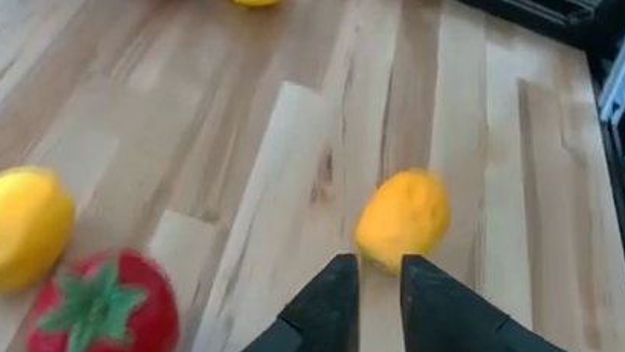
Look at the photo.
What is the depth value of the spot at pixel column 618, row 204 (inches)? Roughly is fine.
~17 inches
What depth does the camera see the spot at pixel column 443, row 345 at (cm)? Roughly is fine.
~7 centimeters
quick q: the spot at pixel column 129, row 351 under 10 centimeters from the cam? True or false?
false
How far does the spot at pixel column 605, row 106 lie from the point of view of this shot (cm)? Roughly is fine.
~49 centimeters
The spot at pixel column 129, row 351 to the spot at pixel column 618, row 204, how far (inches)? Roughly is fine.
~16 inches
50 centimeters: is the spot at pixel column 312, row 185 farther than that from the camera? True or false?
false
